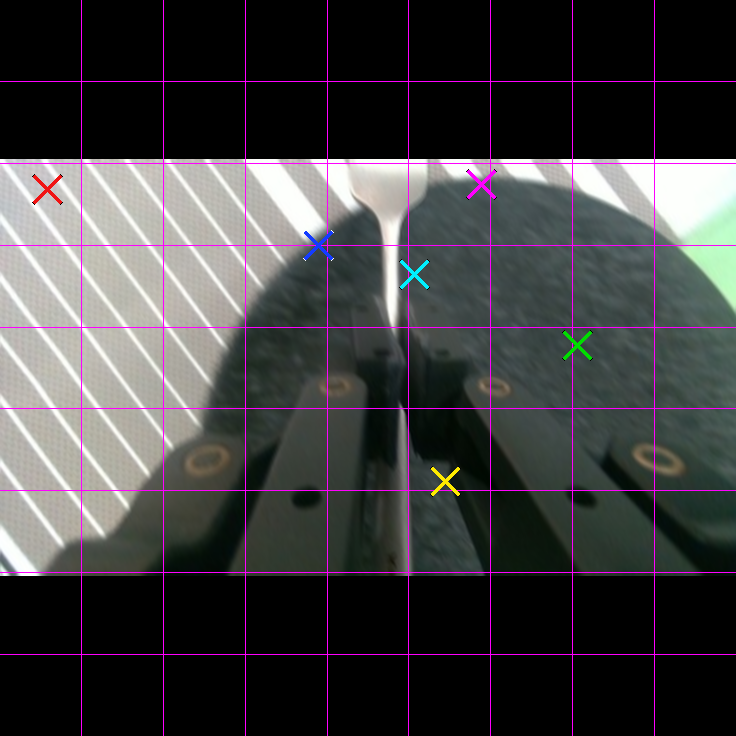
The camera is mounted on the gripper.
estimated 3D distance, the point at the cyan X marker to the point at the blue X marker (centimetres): 3.5
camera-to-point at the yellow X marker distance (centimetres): 14.1
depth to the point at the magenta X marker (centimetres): 13.3
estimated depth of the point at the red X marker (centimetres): 14.2
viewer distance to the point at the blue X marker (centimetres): 12.7
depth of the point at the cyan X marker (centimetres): 13.4
